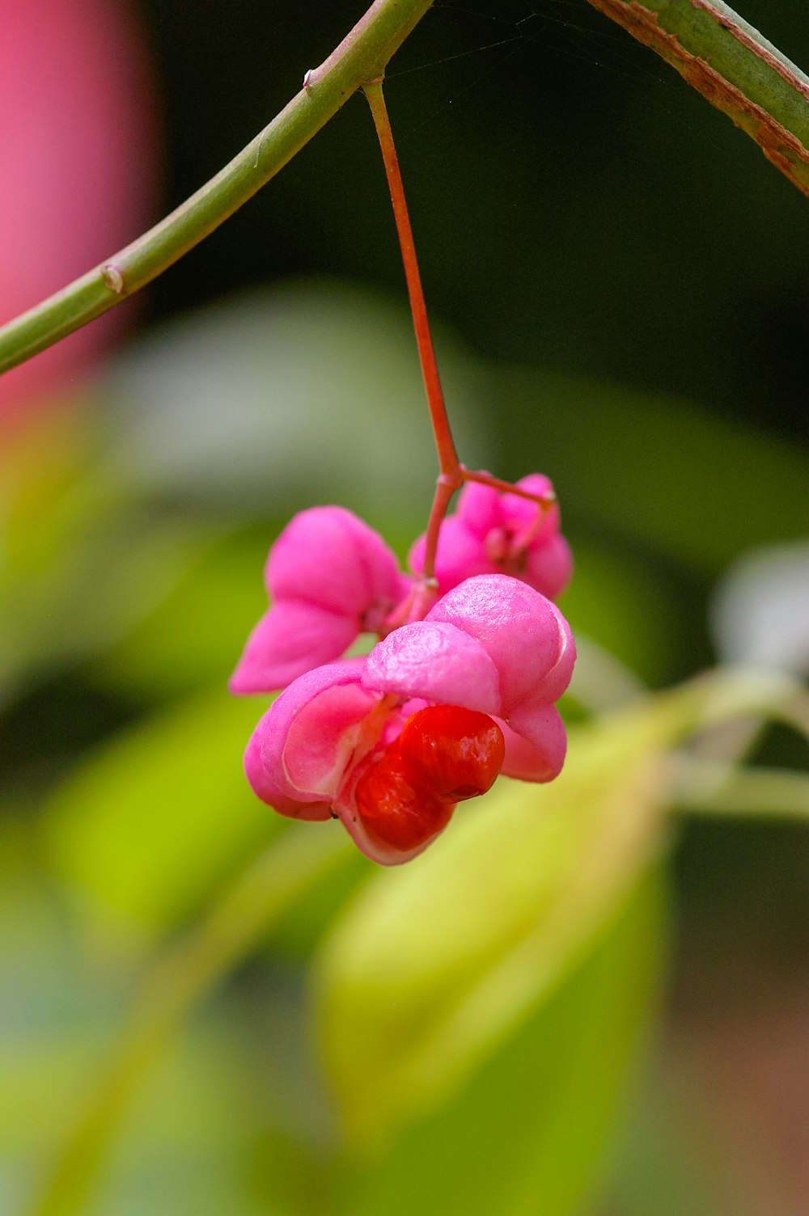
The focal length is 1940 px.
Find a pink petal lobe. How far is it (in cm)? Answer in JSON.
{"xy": [277, 737], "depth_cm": 8.8}
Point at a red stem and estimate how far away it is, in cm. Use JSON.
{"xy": [429, 352], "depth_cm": 9.4}
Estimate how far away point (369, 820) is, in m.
0.090
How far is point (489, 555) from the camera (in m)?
0.106
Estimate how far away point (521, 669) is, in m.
0.087
